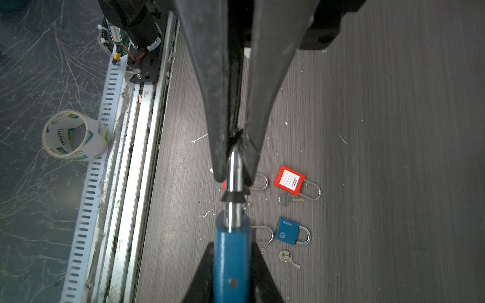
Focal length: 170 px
What's the physical length of the blue padlock in cm? Roughly is fine. Digits only. 7
Range to the small key located at column 285, row 256 in cm? Roughly is fine. Digits only. 31
how far away is the tape roll from the camera in this shot
Use cm. Roughly is fine. Digits only. 33
Depth of the blue padlock from the viewer in cm? Roughly is fine. Digits only. 31
